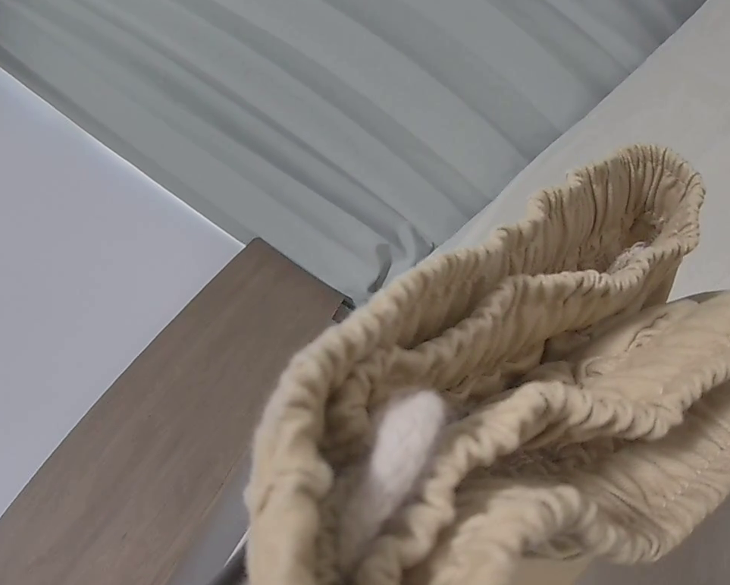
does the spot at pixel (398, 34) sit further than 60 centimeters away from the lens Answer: yep
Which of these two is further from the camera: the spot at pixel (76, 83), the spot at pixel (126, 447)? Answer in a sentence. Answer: That's the spot at pixel (76, 83).
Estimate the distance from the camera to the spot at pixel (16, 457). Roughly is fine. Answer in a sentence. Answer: The camera is 70 centimeters from the spot at pixel (16, 457).
